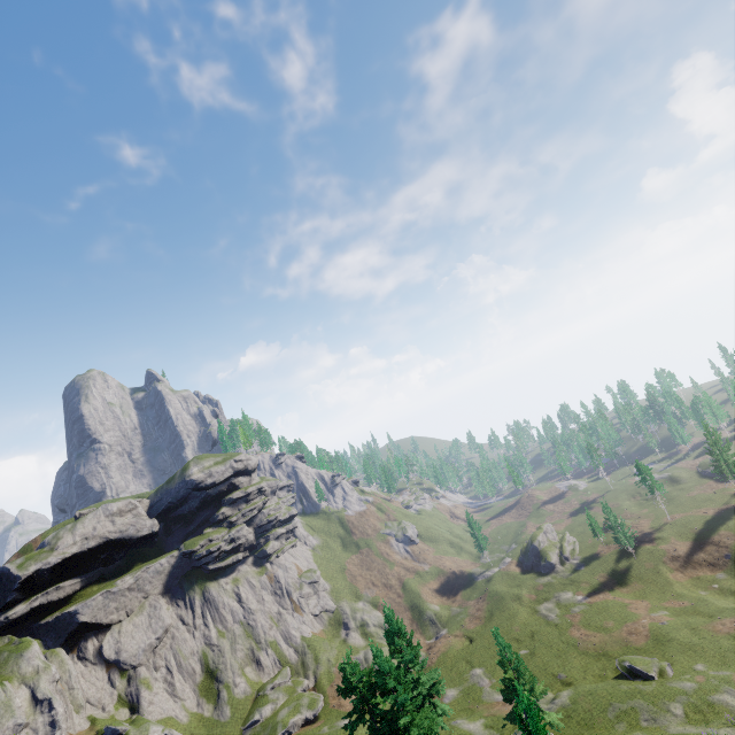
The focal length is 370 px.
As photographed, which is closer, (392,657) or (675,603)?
(392,657)

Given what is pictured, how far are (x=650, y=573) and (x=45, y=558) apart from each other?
98.3 metres

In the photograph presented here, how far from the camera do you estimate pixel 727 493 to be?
72.5m

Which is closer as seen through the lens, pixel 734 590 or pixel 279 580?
pixel 734 590

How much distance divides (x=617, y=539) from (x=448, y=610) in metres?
34.5

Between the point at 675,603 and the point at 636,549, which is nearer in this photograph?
the point at 675,603

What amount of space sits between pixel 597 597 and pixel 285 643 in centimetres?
5321

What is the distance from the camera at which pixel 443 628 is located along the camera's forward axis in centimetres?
6862

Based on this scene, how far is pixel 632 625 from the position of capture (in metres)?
49.9

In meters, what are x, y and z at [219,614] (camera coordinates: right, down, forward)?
(-26.43, 44.32, 65.81)

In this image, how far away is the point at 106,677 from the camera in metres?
54.5

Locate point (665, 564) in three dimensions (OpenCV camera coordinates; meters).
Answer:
(49.70, 32.84, 61.28)

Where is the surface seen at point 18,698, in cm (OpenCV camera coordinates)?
(-4280, 4068, 4512)

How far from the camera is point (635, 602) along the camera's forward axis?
182 feet

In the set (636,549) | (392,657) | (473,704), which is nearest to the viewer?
(392,657)

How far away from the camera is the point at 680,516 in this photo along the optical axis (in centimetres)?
7144

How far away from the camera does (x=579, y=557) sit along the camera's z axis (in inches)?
2825

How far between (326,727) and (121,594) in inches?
1517

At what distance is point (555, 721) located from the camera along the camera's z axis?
31.2 metres

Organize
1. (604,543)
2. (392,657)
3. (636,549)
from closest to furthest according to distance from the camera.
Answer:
1. (392,657)
2. (636,549)
3. (604,543)

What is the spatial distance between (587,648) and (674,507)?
44.2 metres

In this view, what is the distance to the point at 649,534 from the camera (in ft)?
226

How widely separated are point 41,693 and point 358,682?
45108 millimetres
